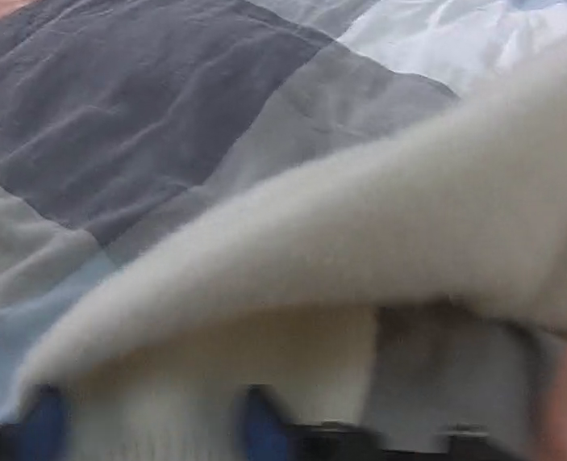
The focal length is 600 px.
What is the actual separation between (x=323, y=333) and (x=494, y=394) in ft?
0.23

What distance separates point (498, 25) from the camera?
39.1 centimetres

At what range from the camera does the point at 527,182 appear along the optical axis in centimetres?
17.3

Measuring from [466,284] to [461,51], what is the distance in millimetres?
210

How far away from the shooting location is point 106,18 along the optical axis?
1.081 ft

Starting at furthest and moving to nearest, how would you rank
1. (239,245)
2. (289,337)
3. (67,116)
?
1. (67,116)
2. (289,337)
3. (239,245)

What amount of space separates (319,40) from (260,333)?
21.2 centimetres

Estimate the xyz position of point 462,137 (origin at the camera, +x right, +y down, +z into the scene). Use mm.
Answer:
(50, -25, 162)

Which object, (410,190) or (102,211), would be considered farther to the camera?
(102,211)

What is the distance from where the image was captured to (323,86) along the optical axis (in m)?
0.29

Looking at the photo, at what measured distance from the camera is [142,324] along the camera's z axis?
13.2 centimetres

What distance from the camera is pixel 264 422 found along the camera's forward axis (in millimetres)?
116

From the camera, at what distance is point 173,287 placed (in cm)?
13.4

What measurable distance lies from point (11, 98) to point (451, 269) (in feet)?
0.72

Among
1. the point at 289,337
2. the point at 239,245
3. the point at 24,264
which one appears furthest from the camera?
the point at 24,264

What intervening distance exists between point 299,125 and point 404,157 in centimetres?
11.8

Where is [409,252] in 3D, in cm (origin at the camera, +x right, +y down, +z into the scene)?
(3.4, 0.5, 16.0)

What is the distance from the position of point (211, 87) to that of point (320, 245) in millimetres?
158

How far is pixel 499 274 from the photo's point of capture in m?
0.18

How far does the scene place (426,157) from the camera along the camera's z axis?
15.8cm

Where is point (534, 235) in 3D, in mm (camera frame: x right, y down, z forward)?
(80, 1, 181)

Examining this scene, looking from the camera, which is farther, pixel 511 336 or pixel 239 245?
pixel 511 336

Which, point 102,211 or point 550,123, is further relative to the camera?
point 102,211
